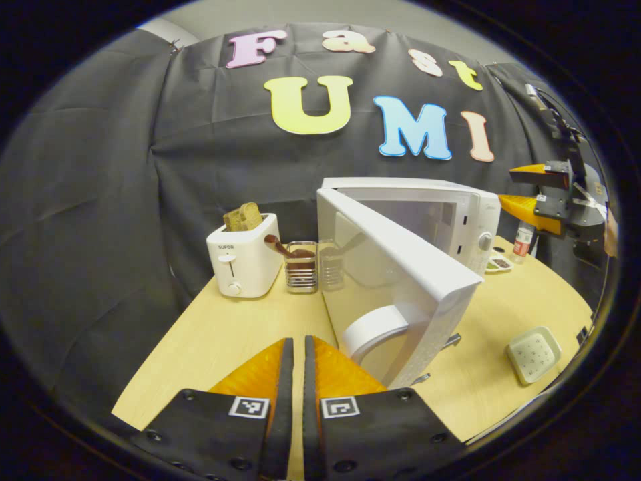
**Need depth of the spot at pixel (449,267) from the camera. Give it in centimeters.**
10.9

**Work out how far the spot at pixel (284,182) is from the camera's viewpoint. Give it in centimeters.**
78.0

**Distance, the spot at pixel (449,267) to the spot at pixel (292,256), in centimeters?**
40.8

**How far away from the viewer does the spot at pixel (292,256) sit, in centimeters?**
49.1

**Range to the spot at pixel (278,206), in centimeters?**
81.4

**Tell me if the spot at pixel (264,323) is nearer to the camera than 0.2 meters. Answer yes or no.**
No

